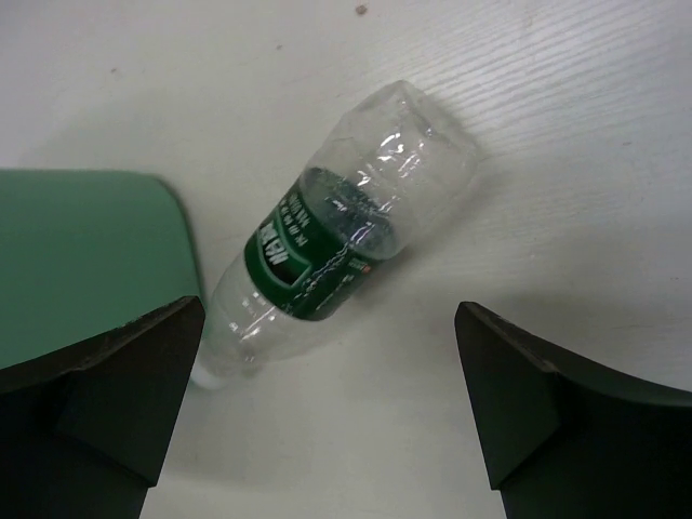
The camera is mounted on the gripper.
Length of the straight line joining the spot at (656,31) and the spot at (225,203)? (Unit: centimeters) approx. 25cm
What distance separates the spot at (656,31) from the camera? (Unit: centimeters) approx. 17cm
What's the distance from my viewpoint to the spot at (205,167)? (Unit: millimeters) approx. 297mm
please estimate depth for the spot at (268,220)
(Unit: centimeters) approx. 22cm
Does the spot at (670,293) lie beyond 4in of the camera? yes
